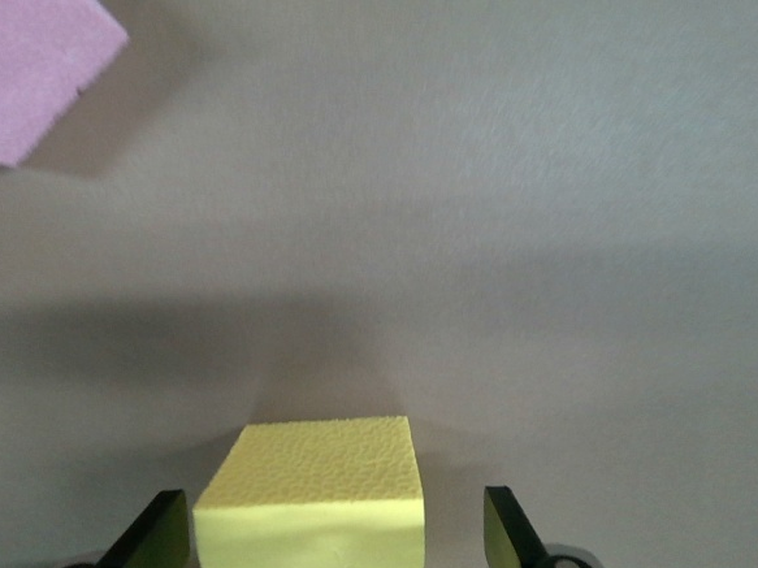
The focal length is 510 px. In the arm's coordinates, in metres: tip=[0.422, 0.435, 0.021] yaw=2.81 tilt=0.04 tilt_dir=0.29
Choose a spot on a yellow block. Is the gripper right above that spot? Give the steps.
Yellow block: pixel (310, 514)
Spot straight below the gripper: (336, 497)
Offset right in the image ≈ -0.003 m
Offset up in the image ≈ 0.015 m, ignoring height (the point only appears below the landing spot because of the viewpoint)
Image right, in the arm's axes = (cos(yaw), sin(yaw)) = (cos(2.81), sin(2.81)) = (-0.946, 0.326)
Image up, in the arm's axes = (-sin(yaw), cos(yaw)) = (-0.326, -0.946)
Move = offset right · image right + offset up · image up = -0.003 · (-0.946, 0.326) + 0.015 · (-0.326, -0.946) = (-0.002, -0.015) m
Target = tip + move = (0.422, 0.435) + (-0.002, -0.015) = (0.420, 0.420) m
Length of the move = √((-0.002)² + (-0.015)²) = 0.015 m
Lined up (within 0.02 m)? 0.015 < 0.02, so yes
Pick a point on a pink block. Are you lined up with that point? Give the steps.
Pink block: pixel (24, 55)
Spot straight below the gripper: (336, 497)
Offset right in the image ≈ -0.082 m
Offset up in the image ≈ 0.135 m
Image right, in the arm's axes = (cos(yaw), sin(yaw)) = (cos(2.81), sin(2.81)) = (-0.946, 0.326)
Image up, in the arm's axes = (-sin(yaw), cos(yaw)) = (-0.326, -0.946)
Move = offset right · image right + offset up · image up = -0.082 · (-0.946, 0.326) + 0.135 · (-0.326, -0.946) = (0.034, -0.154) m
Target = tip + move = (0.422, 0.435) + (0.034, -0.154) = (0.456, 0.281) m
Length of the move = √(0.034² + (-0.154)²) = 0.158 m
Lined up (within 0.02 m)? 0.158 ≥ 0.02, so no
